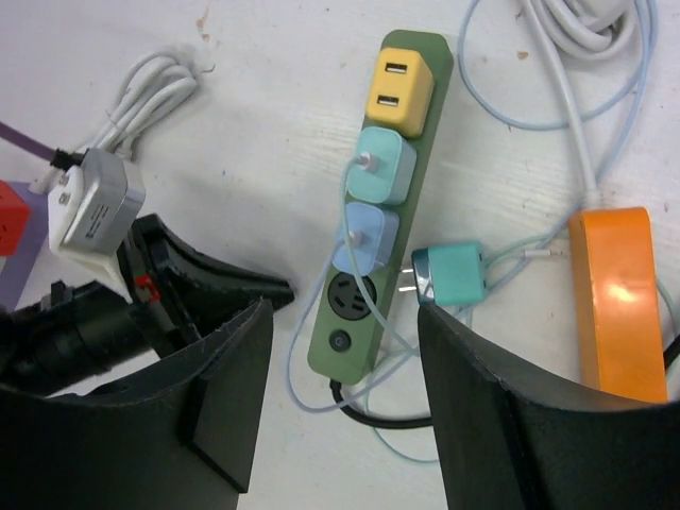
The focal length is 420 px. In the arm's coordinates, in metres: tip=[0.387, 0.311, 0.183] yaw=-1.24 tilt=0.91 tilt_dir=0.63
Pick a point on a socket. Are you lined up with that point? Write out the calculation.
Socket: at (347, 367)
Where the gripper would land if lowered vertically: (422, 284)
Offset right in the picture ≈ -0.055 m
Offset up in the picture ≈ -0.062 m
Picture right, in the arm's axes = (cos(yaw), sin(yaw)) = (cos(-1.24), sin(-1.24)) = (0.325, -0.946)
Picture up, in the arm's axes = (-sin(yaw), cos(yaw)) = (0.946, 0.325)
Move = offset right × picture right + offset up × picture up = -0.055 × (0.325, -0.946) + (-0.062) × (0.946, 0.325) = (-0.077, 0.032) m
New position = tip + move = (0.387, 0.311) + (-0.077, 0.032) = (0.310, 0.343) m
Distance to move = √((-0.077)² + 0.032²) = 0.083 m
Lined up (within 0.02 m)? 0.083 ≥ 0.02, so no
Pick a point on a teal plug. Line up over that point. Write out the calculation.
Teal plug: at (386, 183)
Where the gripper would land if lowered vertically: (422, 284)
Offset right in the picture ≈ -0.013 m
Offset up in the picture ≈ 0.061 m
Picture right, in the arm's axes = (cos(yaw), sin(yaw)) = (cos(-1.24), sin(-1.24)) = (0.325, -0.946)
Picture up, in the arm's axes = (-sin(yaw), cos(yaw)) = (0.946, 0.325)
Move = offset right × picture right + offset up × picture up = -0.013 × (0.325, -0.946) + 0.061 × (0.946, 0.325) = (0.053, 0.032) m
New position = tip + move = (0.387, 0.311) + (0.053, 0.032) = (0.440, 0.343) m
Distance to move = √(0.053² + 0.032²) = 0.062 m
Lined up before moving (within 0.02 m)? 0.062 ≥ 0.02, so no
